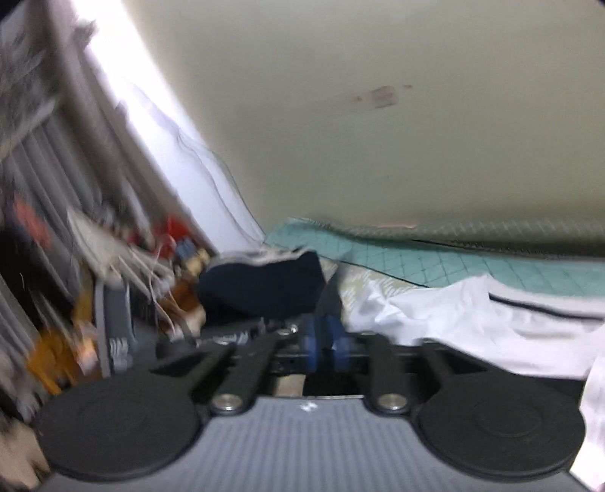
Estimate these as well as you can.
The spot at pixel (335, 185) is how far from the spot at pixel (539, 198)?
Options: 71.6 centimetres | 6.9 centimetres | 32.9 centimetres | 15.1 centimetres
32.9 centimetres
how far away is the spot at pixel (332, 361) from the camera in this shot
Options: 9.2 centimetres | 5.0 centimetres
9.2 centimetres
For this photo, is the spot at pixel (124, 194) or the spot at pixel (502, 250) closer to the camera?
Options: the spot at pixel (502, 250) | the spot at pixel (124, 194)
the spot at pixel (502, 250)
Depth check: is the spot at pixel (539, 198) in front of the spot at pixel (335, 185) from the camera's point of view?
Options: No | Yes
Yes
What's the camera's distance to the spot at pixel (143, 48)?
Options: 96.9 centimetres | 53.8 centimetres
53.8 centimetres
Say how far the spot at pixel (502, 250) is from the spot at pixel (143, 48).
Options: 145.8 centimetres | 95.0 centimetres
95.0 centimetres
